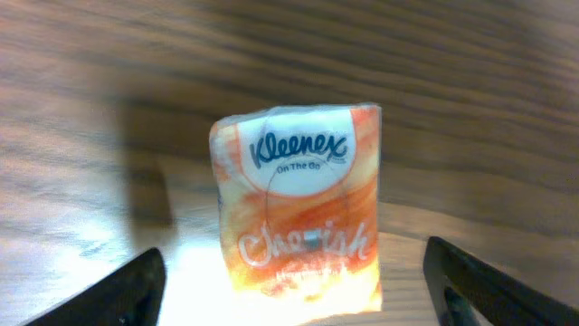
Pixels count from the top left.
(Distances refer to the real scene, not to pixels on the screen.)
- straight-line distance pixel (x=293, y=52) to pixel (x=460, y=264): 8.9 cm
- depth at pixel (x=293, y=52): 11.4 cm
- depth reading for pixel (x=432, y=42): 12.8 cm
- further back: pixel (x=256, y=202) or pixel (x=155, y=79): pixel (x=155, y=79)
